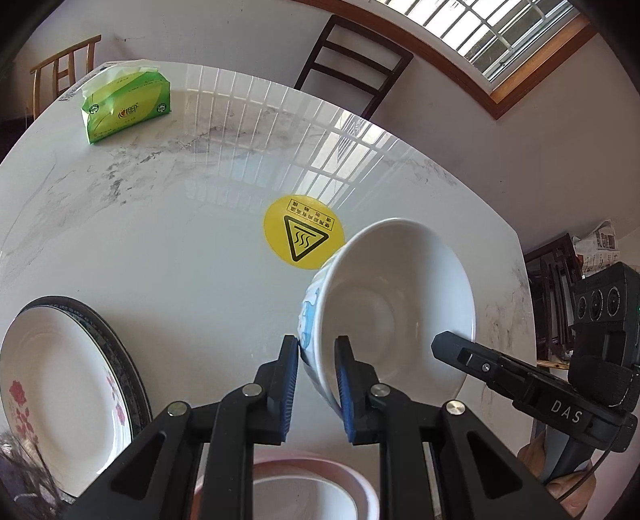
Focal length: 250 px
What depth would a depth sensor at the camera report for the glossy white marble table at (166, 256)? A rough figure will do. Reply in plain English.
=> Looks like 204 millimeters.
What depth would a depth sensor at the camera report for the surface at (280, 103)? A rough figure will do. Reply in plain English.
=> Looks like 365 millimeters.
What depth would a depth sensor at the camera report for the surface at (106, 222)? A rough figure will do. Reply in plain English.
=> Looks like 185 millimeters.
